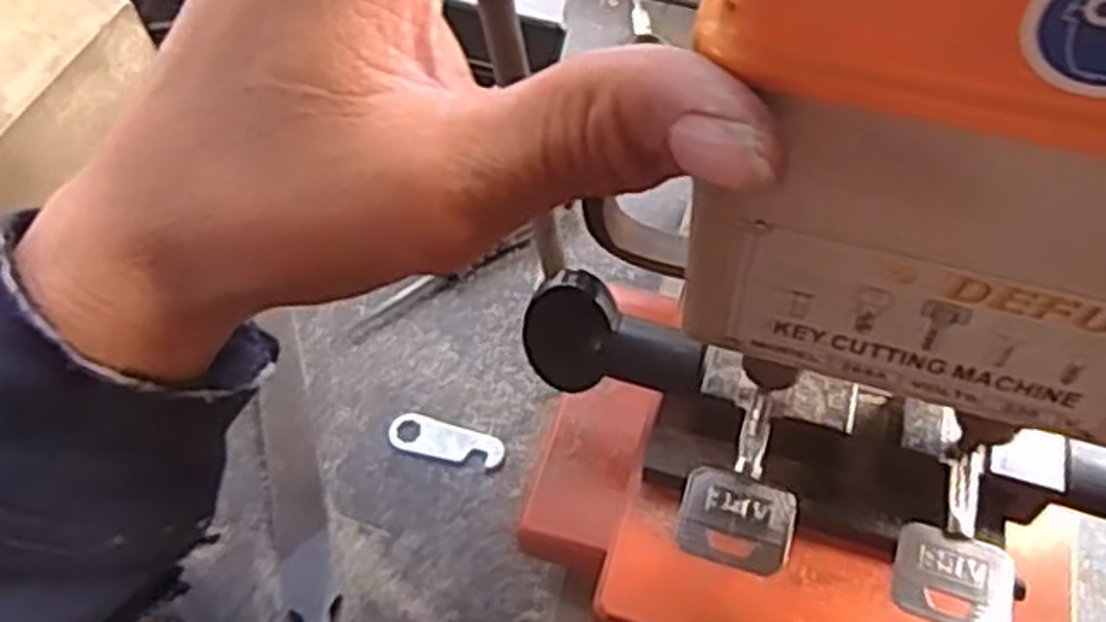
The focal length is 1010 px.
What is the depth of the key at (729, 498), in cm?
26.4
